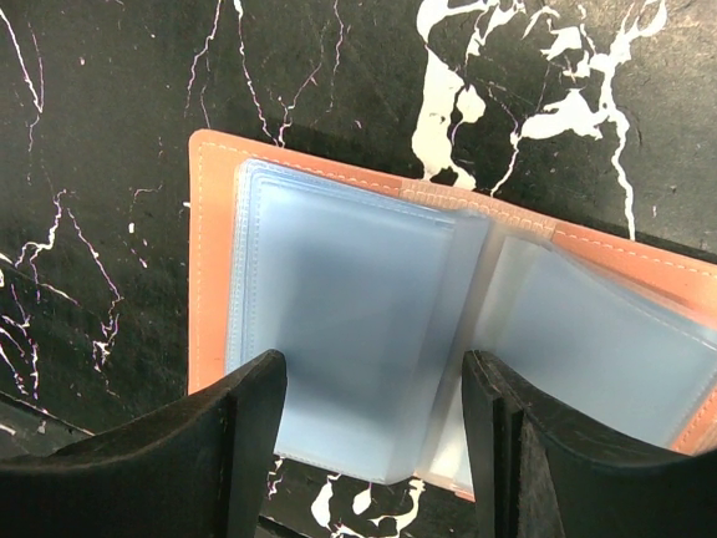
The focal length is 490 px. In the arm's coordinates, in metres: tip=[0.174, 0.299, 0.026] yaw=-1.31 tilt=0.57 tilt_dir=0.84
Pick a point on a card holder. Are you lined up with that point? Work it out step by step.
Card holder: at (371, 287)
Spot straight below the gripper: (372, 358)
Offset right in the image ≈ 0.002 m
Offset up in the image ≈ 0.025 m
Image right, in the arm's axes = (cos(yaw), sin(yaw)) = (cos(-1.31), sin(-1.31)) = (0.258, -0.966)
Image up, in the arm's axes = (-sin(yaw), cos(yaw)) = (0.966, 0.258)
Move = offset right × image right + offset up × image up = 0.002 × (0.258, -0.966) + 0.025 × (0.966, 0.258) = (0.025, 0.005) m
New position = tip + move = (0.174, 0.299) + (0.025, 0.005) = (0.199, 0.304) m
Length of the move = √(0.025² + 0.005²) = 0.025 m
Lined up (within 0.02 m)? 0.025 ≥ 0.02, so no
